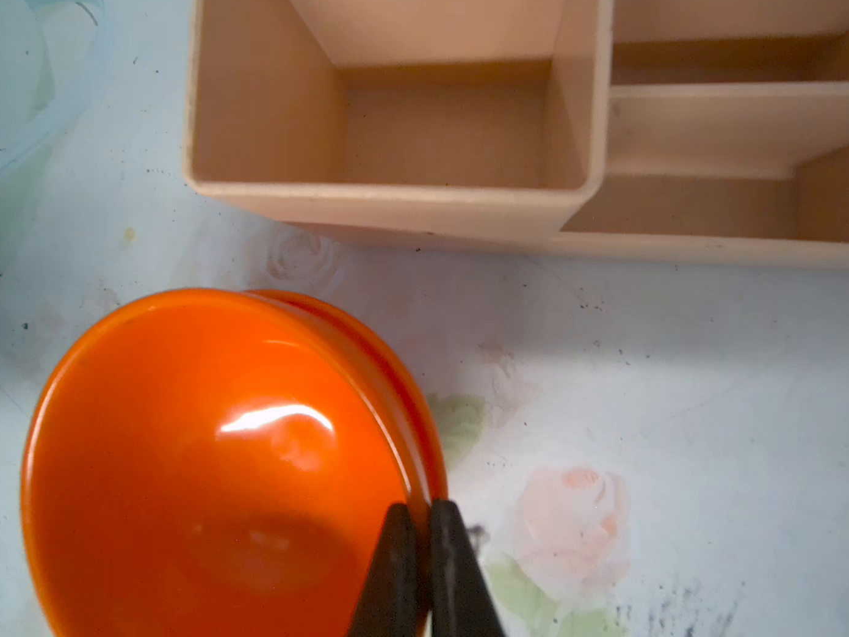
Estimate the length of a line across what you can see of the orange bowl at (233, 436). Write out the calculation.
Real span: about 10.6 cm
Opposite edges: (23, 463), (442, 463)
Apparent span = 442 - 23 = 419 px
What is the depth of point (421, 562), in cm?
7.8
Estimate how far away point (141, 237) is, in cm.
20.3
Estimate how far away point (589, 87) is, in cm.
7.9
